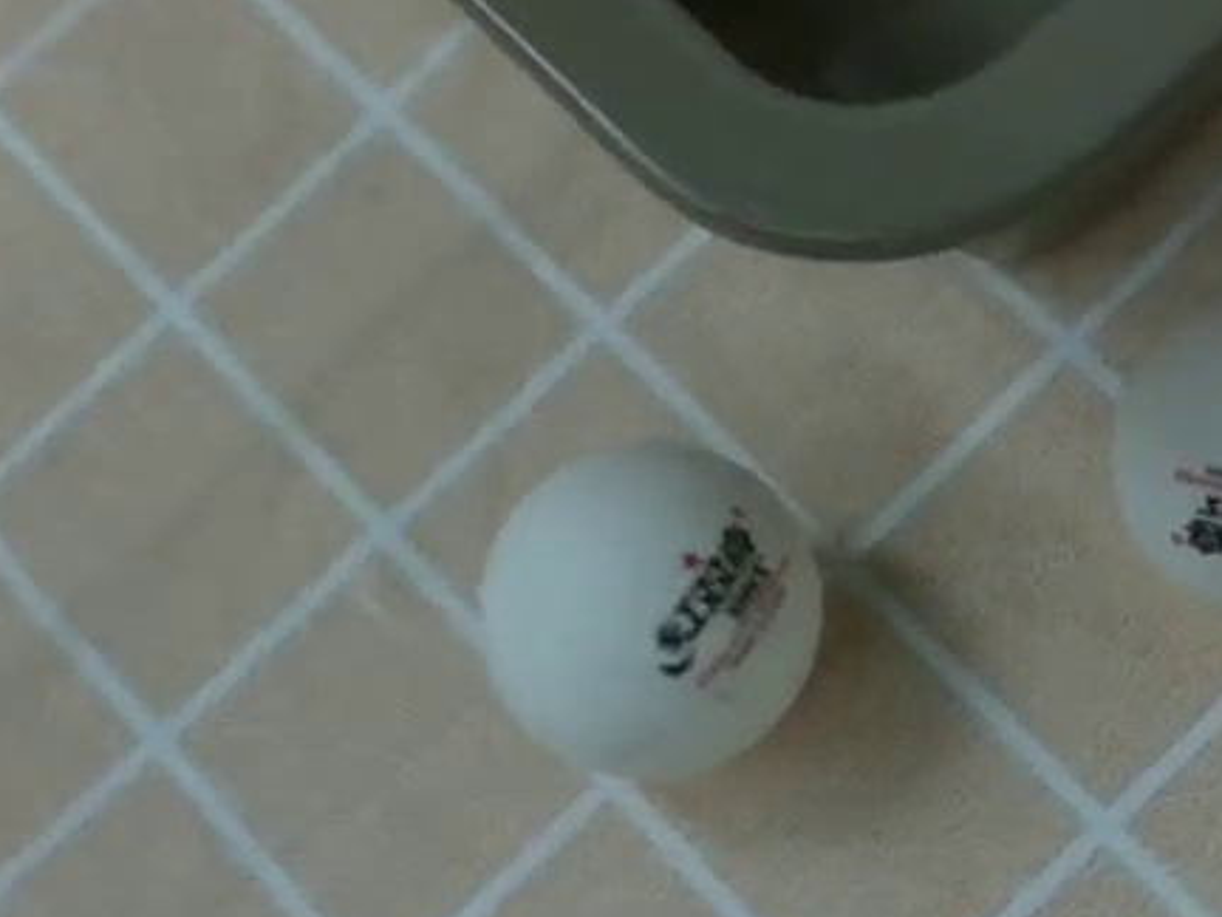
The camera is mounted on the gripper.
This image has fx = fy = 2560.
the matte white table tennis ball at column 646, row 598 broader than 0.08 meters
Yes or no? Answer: no
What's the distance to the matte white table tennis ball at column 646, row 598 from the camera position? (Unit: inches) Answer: Roughly 11.2 inches from the viewpoint.
